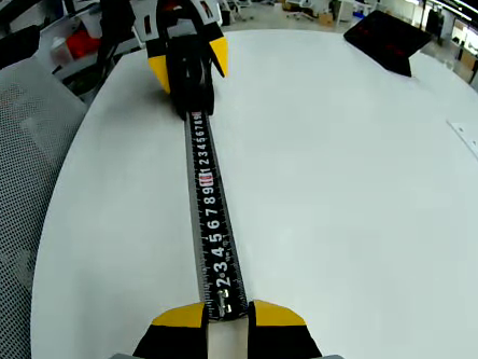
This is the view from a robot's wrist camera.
How broad is the black tape measure near 224,298, in cm? Answer: 2.5 centimeters
